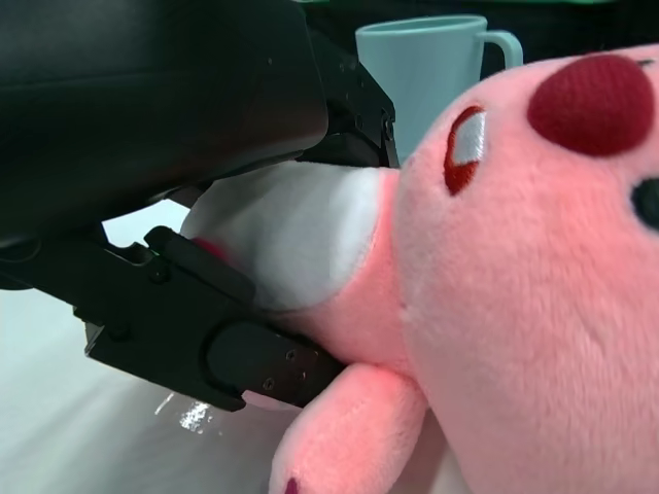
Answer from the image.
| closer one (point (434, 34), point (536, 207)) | Point (536, 207) |
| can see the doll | 1 |
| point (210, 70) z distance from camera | 6.7 cm |
